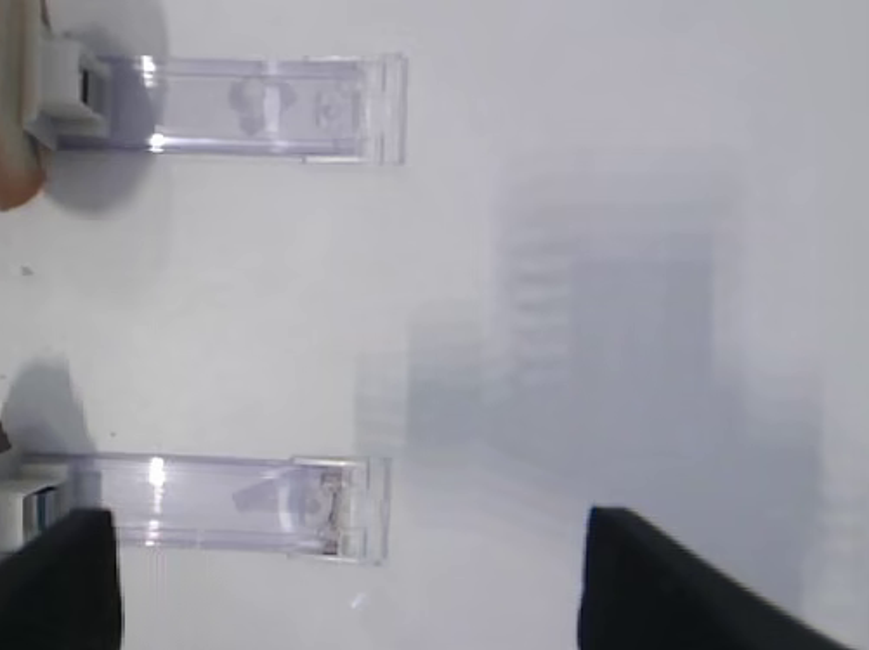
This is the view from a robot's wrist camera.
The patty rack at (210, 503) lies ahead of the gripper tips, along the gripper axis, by 17.9 cm.
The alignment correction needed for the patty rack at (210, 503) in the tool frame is 5.2 cm to the left and 9.1 cm down.
